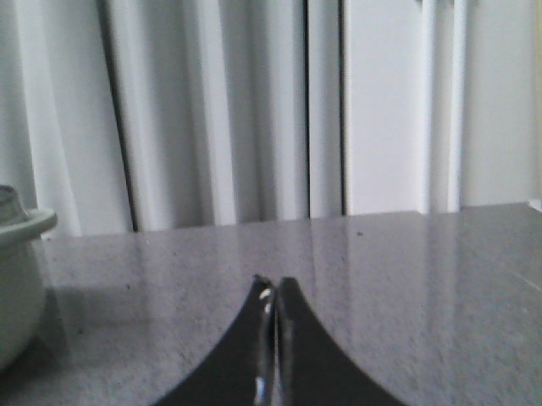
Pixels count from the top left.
depth to the surface at (515,306) (centimetres): 37.8
depth at the surface at (239,391) (centimetres): 6.6
camera-to-surface at (480,367) distance (centimetres): 29.8
distance from the surface at (475,170) to the surface at (83,371) (centimetres): 64.1
nearer item, the surface at (334,271) vs the surface at (83,371): surface at (83,371)
the surface at (499,71) distance from viewpoint (centimetres): 66.7
